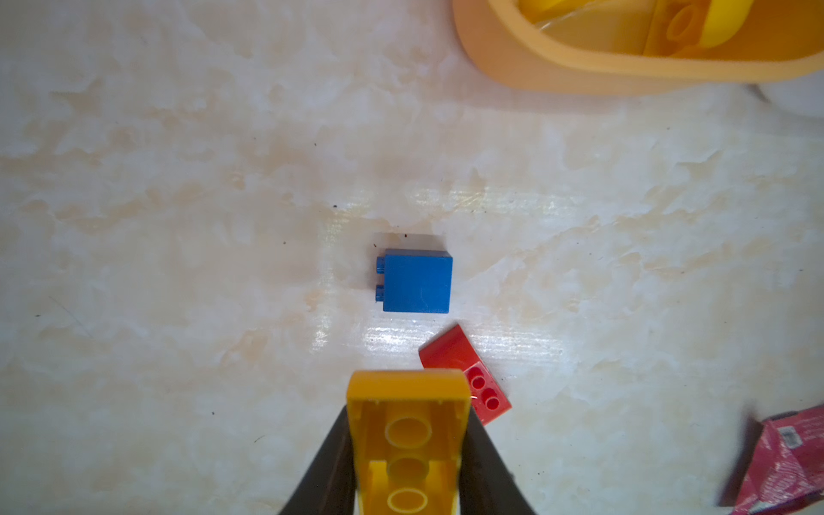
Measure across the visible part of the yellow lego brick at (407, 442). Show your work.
Actual size: about 2.8 cm
Endpoints: (352, 442), (462, 442)
Size in the image = 462 - 352 = 110 px
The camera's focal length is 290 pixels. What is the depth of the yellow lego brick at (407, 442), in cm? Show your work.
Depth = focal length * actual size / size in the image = 290 * 2.8 / 110 = 7.4 cm
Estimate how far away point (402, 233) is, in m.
0.173
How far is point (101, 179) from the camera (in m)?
0.158
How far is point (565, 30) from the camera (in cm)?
15.2
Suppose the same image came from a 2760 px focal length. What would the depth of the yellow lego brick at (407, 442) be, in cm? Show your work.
Depth = focal length * actual size / size in the image = 2760 * 2.8 / 110 = 70.3 cm
